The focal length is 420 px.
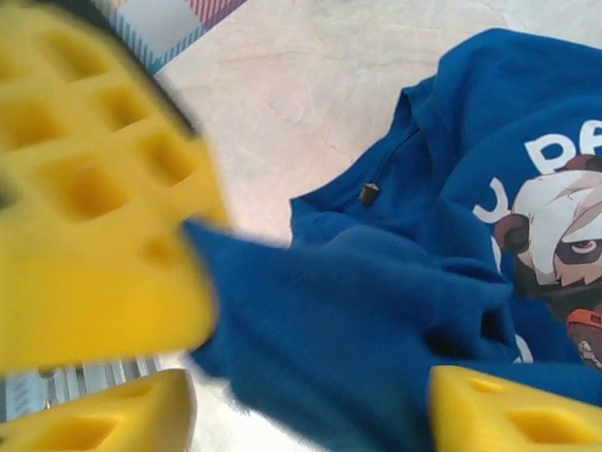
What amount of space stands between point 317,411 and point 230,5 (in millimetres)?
693

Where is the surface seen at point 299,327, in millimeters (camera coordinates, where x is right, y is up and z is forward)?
(0, -19, 77)

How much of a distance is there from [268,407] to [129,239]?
0.043 meters

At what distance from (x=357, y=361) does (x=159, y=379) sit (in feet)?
0.132

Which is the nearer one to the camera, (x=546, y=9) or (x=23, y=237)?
(x=23, y=237)

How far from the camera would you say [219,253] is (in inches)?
2.78

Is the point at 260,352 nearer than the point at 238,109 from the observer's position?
Yes

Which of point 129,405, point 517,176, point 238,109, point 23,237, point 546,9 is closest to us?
point 23,237

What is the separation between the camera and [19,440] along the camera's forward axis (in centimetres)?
6.3

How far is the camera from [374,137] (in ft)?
1.209

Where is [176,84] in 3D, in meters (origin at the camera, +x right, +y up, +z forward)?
(-0.167, 0.189, 0.560)

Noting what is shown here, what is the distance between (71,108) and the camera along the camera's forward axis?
0.068 meters

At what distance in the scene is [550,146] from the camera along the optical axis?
0.875ft

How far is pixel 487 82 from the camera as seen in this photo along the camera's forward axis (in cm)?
29.5

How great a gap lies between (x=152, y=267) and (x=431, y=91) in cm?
29.3

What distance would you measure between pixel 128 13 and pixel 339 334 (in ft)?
2.141

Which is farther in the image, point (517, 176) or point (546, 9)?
point (546, 9)

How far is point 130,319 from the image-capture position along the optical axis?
6.4 cm

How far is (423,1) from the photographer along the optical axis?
0.434 metres

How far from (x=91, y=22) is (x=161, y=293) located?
0.058m

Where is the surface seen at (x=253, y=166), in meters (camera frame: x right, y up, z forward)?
(-0.047, 0.059, 0.415)

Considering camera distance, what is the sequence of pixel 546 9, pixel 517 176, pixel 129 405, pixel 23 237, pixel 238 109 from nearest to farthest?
pixel 23 237 → pixel 129 405 → pixel 517 176 → pixel 546 9 → pixel 238 109

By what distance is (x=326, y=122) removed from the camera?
0.403 meters
